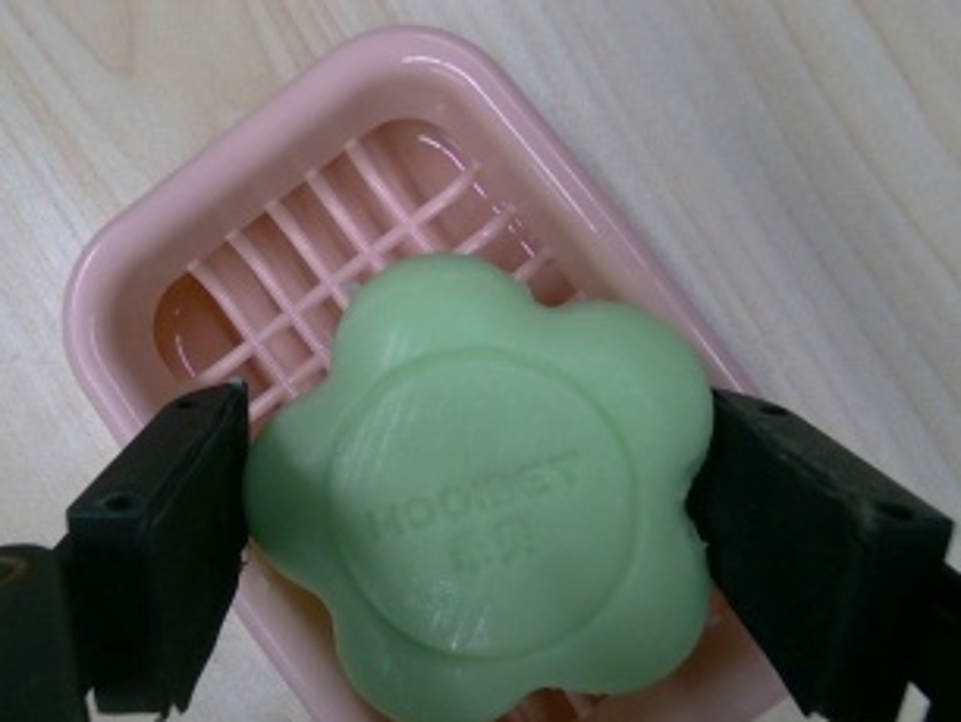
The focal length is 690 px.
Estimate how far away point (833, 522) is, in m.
0.068
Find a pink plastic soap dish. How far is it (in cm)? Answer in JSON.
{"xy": [400, 161], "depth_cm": 12.0}
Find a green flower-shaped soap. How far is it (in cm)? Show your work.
Position in the image: (469, 478)
Endpoints: (246, 489), (682, 497)
Apparent span = sqrt((682 - 246)^2 + (497 - 489)^2) = 436 px
Actual span ≈ 5.4 cm
Distance from the camera = focal length * actual span / apparent span = 690 * 5.4 / 436 = 8.5 cm
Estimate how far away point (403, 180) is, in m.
0.121
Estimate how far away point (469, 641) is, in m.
0.084
